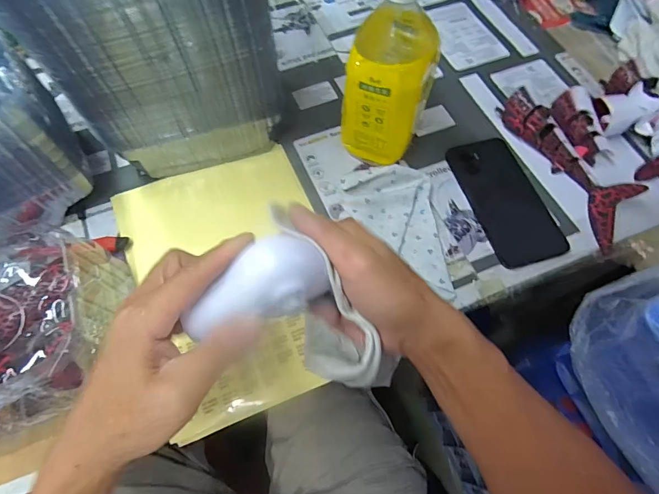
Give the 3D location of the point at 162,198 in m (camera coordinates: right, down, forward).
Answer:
(-0.202, -0.059, 0.451)

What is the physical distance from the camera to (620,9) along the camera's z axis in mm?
570

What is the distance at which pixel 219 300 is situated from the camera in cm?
24.6

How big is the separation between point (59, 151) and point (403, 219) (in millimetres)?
361

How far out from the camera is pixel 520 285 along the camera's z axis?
40.9cm

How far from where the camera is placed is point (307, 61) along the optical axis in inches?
21.80

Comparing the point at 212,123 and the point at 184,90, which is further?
the point at 212,123

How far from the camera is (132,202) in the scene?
1.458 ft

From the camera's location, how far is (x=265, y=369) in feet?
1.201

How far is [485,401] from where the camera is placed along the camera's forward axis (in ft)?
0.902

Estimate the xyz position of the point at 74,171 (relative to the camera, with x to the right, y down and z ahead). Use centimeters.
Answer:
(-26.6, -7.9, 38.5)

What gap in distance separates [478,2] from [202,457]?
2.787 ft

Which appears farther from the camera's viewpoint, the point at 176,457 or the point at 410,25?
the point at 176,457

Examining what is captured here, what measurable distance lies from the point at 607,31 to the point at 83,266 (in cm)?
74.0

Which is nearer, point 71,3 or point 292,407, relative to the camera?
point 71,3

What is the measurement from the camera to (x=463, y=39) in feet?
1.889

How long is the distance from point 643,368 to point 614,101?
0.328m

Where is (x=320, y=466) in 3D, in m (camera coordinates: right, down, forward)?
(-0.012, 0.281, 0.486)

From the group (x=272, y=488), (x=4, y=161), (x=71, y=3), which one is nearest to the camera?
(x=71, y=3)

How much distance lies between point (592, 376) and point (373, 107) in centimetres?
31.5

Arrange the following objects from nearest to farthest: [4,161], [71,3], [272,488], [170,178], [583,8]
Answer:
[71,3], [4,161], [170,178], [272,488], [583,8]

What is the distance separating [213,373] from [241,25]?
0.283 m

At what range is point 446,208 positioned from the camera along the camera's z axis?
44.7 cm
